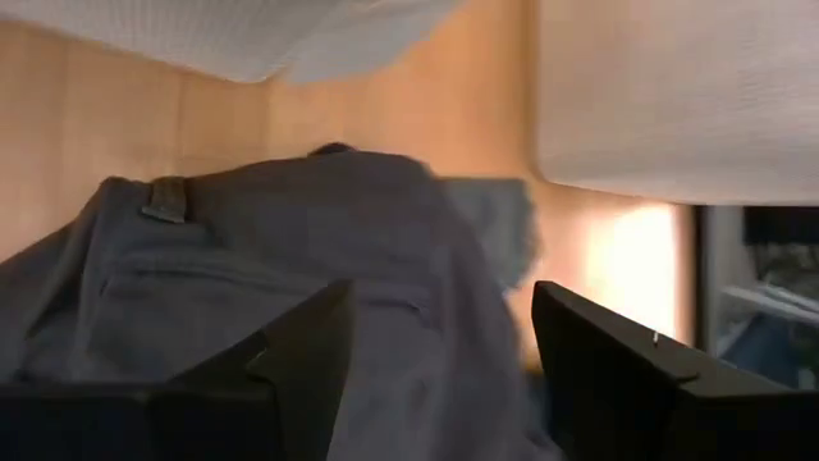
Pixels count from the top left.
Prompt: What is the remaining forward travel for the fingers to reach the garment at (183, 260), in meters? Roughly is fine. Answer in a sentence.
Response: Projected onto the approach axis, the distance from the fingertips to the garment at (183, 260) comes to 0.04 meters.

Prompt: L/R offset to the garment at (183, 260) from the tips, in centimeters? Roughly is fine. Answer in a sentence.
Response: The side offset from the fingertips to the garment at (183, 260) works out to 9 centimeters left.

